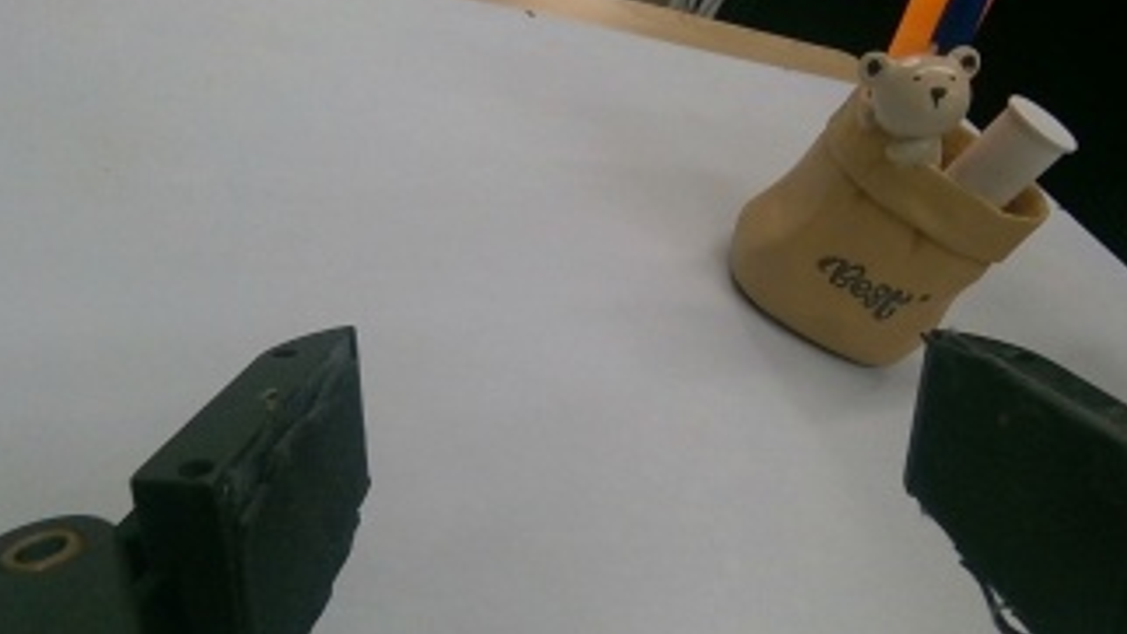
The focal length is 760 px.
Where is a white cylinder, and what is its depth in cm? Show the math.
Position in the image: (1027, 141)
Edge pixels: (984, 132), (1034, 177)
Size in pixels = sqrt((1034 - 984)^2 + (177 - 132)^2) = 67 px
True size ≈ 2.2 cm
Depth = focal length * true size / size in pixels = 760 * 2.2 / 67 = 25.0 cm
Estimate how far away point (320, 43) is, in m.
0.293
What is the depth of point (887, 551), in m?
0.230
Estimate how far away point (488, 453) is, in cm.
19.4
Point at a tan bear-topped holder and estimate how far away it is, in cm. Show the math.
Position in the image: (866, 239)
Edge pixels: (806, 158), (952, 299)
Size in pixels = sqrt((952 - 806)^2 + (299 - 158)^2) = 203 px
True size ≈ 7.1 cm
Depth = focal length * true size / size in pixels = 760 * 7.1 / 203 = 26.6 cm
